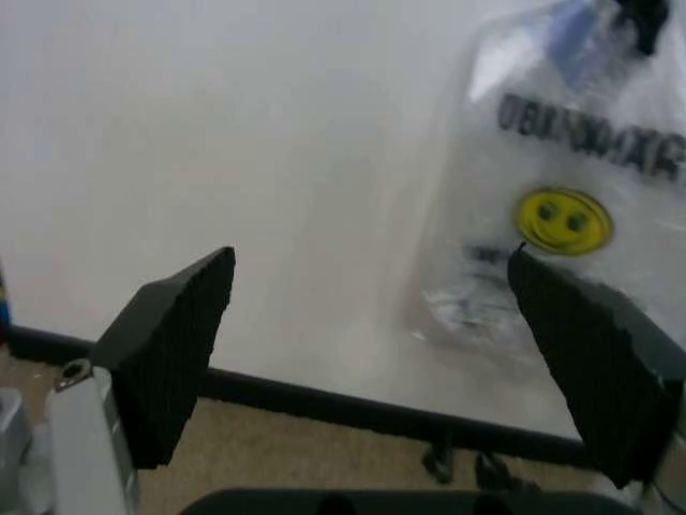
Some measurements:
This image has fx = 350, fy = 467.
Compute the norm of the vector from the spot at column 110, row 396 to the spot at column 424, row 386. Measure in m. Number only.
0.592

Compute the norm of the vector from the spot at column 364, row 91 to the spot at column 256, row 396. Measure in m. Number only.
0.422

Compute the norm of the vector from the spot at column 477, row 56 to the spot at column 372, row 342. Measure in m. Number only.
0.348

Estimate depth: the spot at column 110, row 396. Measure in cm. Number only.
6.9

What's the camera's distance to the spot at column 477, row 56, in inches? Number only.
15.6

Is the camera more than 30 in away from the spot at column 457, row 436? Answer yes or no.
No.

